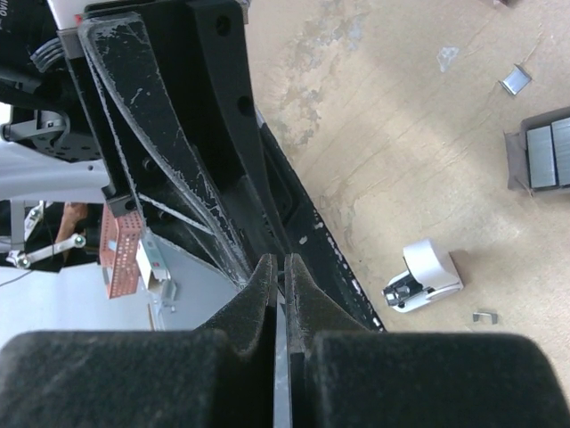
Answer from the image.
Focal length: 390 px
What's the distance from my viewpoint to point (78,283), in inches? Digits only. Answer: 99.9
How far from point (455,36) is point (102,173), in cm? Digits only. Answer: 33.2
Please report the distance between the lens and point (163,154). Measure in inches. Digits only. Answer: 5.9
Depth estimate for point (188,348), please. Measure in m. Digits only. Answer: 0.033
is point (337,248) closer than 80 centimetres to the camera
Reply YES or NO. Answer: YES
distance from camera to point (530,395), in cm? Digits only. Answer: 3.1
